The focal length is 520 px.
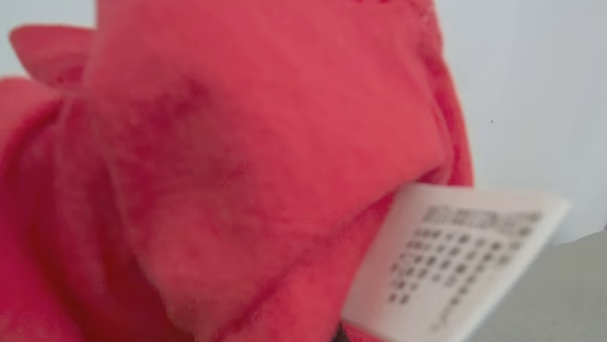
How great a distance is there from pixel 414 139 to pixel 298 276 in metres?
0.033

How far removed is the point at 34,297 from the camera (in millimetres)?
83

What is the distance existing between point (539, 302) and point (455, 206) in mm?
678

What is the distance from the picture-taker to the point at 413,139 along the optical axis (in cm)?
9.5

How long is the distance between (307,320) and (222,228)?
0.063 feet

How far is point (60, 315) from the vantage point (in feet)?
0.279

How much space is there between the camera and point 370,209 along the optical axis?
0.300 feet

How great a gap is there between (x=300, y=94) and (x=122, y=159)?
0.094 ft

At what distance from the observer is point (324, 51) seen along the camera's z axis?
3.53 inches

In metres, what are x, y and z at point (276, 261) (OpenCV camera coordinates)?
(-0.004, 0.013, 0.077)

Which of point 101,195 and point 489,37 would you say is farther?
point 489,37

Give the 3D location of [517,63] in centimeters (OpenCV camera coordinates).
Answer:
(34.0, -16.8, 89.7)

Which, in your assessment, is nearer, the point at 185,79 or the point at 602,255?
the point at 185,79

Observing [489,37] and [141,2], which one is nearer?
[141,2]

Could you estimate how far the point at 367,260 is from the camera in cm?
9.0

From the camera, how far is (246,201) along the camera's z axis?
7.7 centimetres

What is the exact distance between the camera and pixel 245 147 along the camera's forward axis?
7.6cm

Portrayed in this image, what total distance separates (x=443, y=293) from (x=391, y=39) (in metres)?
0.049

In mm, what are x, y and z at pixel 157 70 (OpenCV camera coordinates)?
(-20, -14, 74)

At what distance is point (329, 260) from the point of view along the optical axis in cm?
8.4
